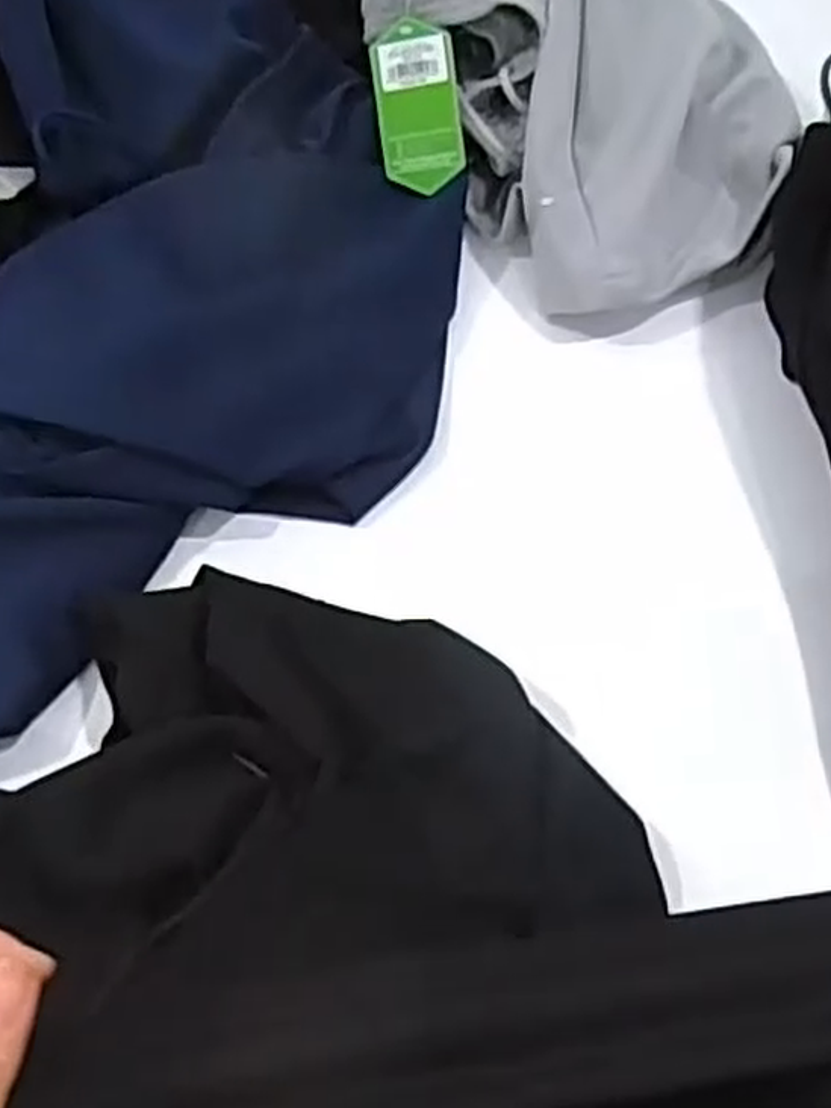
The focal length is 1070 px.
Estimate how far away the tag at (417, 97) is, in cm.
62.7
